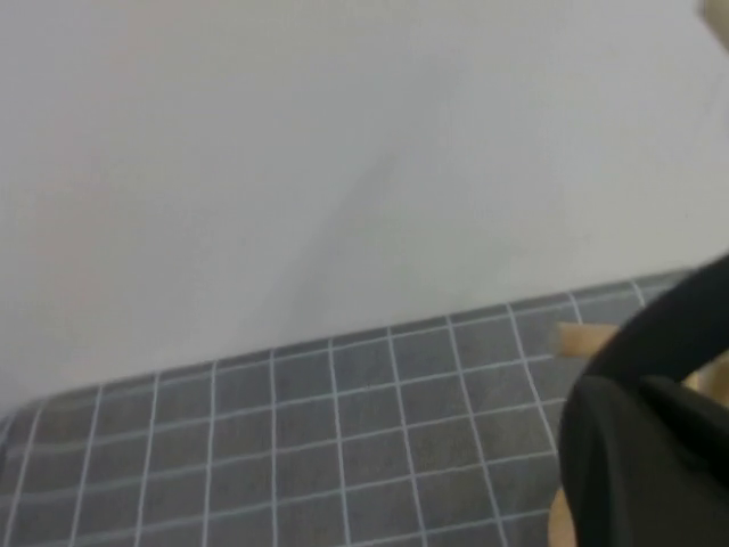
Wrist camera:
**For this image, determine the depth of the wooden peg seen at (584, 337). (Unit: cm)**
25.0

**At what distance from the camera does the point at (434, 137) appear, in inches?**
19.0

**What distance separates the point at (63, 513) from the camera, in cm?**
54.6

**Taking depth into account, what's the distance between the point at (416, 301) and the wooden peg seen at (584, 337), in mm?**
346

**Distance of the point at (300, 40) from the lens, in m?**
0.428

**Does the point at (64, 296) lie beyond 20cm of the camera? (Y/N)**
Y.

